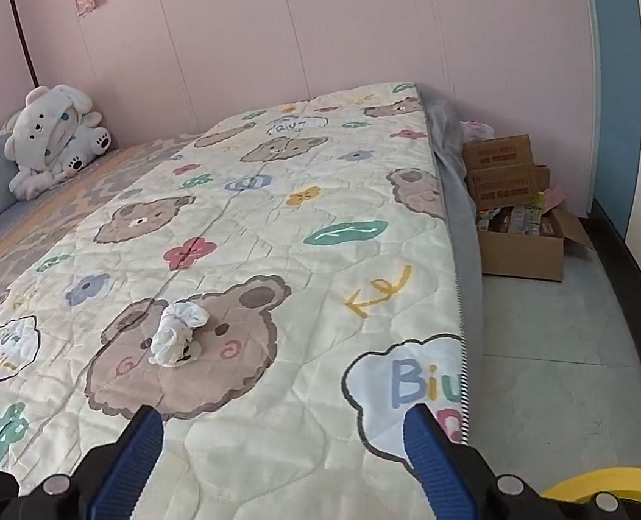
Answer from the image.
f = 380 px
true distance pixel <400, 65> to pixel <367, 187>: 1.01 m.
pixel <367, 187> observed depth: 0.61 m.
pixel <521, 182> → pixel <381, 175> length: 0.85 m.
